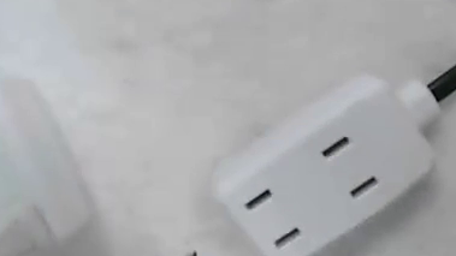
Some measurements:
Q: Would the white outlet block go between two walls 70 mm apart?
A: Yep.
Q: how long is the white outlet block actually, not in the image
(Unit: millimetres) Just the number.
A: 53
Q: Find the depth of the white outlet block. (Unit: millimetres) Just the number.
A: 125
